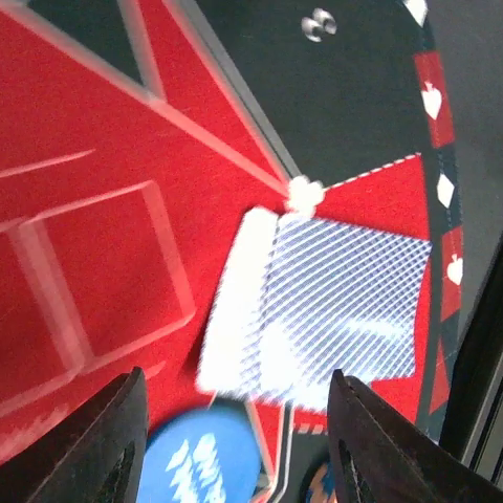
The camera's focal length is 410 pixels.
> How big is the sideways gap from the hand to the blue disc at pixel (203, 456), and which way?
Looks like 1.2 centimeters to the left.
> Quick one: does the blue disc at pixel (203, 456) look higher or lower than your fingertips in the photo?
The blue disc at pixel (203, 456) is lower in the photo.
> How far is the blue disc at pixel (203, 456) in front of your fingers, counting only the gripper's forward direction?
Approx. 2.1 centimeters.
